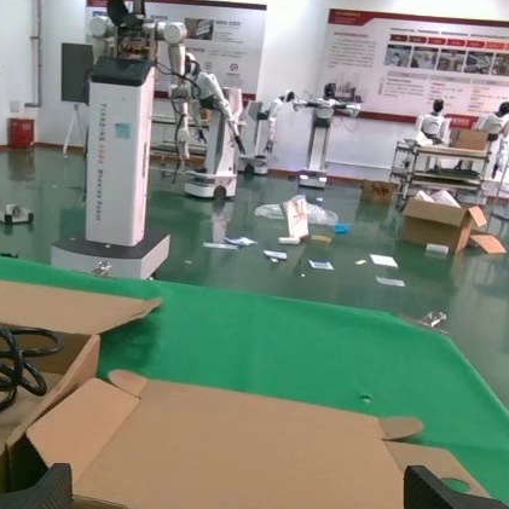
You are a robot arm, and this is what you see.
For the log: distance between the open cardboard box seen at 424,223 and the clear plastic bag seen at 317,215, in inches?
40.3 inches.
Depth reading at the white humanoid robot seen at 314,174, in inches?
263.4 inches.
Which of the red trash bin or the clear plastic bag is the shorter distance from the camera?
The clear plastic bag.
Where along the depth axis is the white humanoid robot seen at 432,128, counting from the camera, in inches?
239.6 inches.
